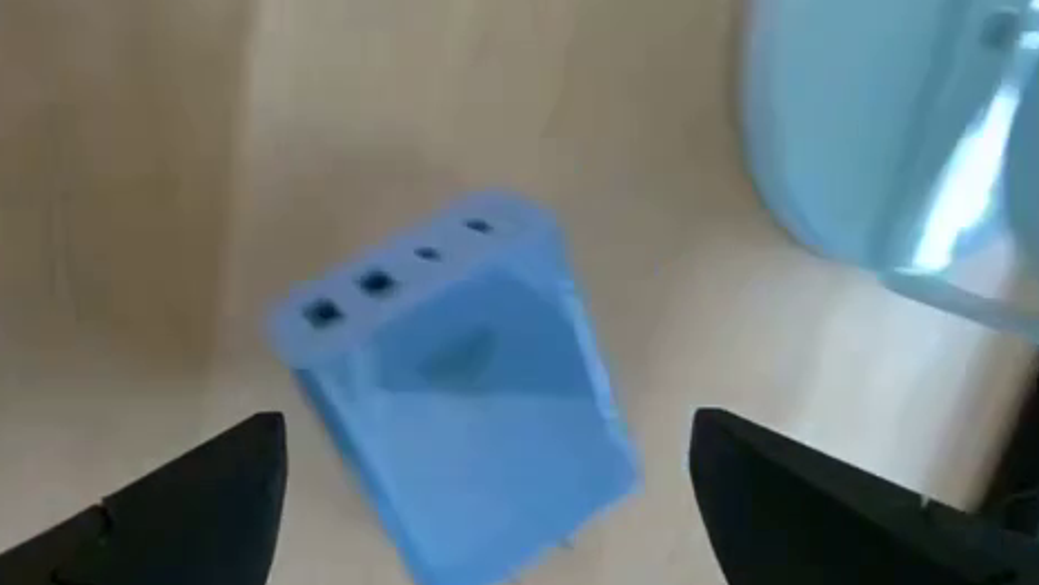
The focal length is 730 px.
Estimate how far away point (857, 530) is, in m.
0.071
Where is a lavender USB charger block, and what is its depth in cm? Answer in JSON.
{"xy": [461, 397], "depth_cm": 11.0}
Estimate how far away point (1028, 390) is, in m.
0.219
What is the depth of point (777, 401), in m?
0.179
